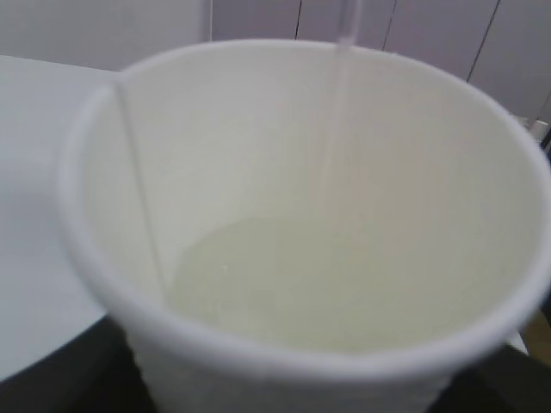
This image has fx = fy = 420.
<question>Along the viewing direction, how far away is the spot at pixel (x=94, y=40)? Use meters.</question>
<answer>approximately 0.706 m</answer>
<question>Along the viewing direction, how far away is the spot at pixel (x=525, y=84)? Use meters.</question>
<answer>approximately 1.401 m</answer>
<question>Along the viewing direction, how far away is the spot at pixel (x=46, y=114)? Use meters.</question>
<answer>approximately 0.408 m</answer>
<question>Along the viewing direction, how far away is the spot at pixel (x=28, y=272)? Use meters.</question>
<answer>approximately 0.255 m</answer>
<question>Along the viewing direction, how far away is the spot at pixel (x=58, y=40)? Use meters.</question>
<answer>approximately 0.694 m</answer>
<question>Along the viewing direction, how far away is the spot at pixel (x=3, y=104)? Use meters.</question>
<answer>approximately 0.411 m</answer>
